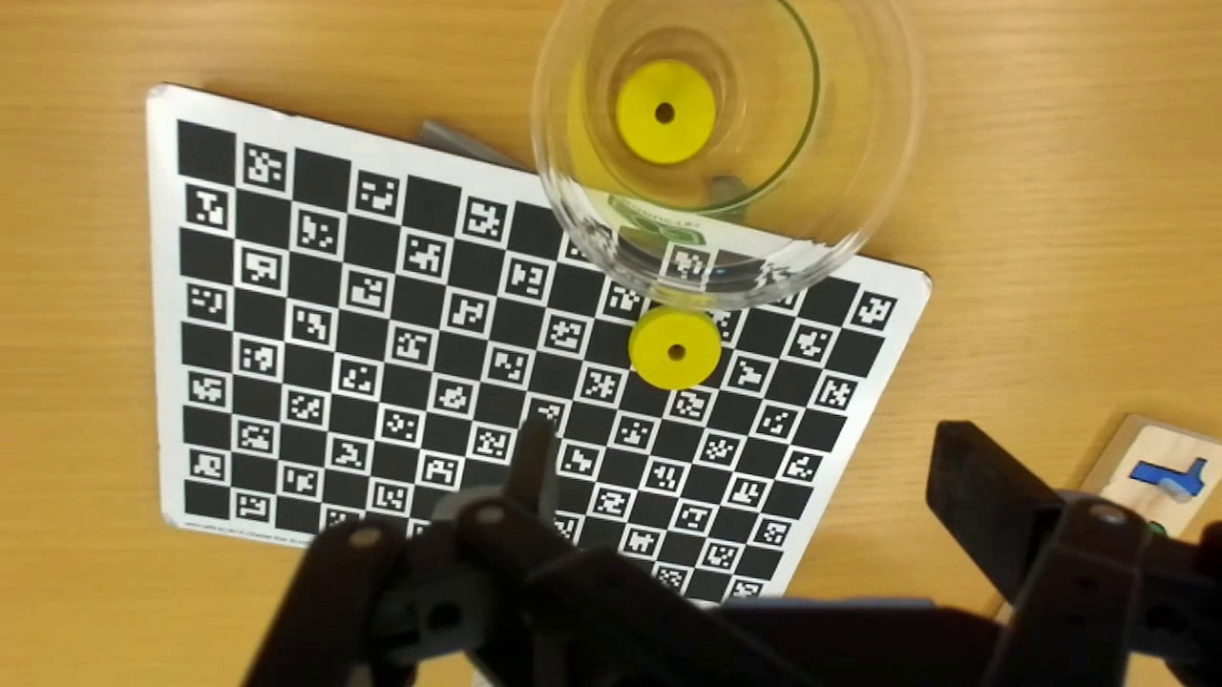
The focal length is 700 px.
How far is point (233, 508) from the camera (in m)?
0.321
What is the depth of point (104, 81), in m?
0.259
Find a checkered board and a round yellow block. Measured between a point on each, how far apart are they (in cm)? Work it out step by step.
Checkered board: at (392, 316), depth ~ 28.1 cm
Round yellow block: at (676, 337), depth ~ 27.7 cm
Difference in the image plane ~ 11.4 cm
Depth difference = 28.1 - 27.7 = 0.4 cm
Straight-line distance = sqrt(difference in the image plane**2 + depth difference**2) = sqrt(11.4**2 + 0.4**2) = 11.4 cm
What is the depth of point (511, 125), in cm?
27.0
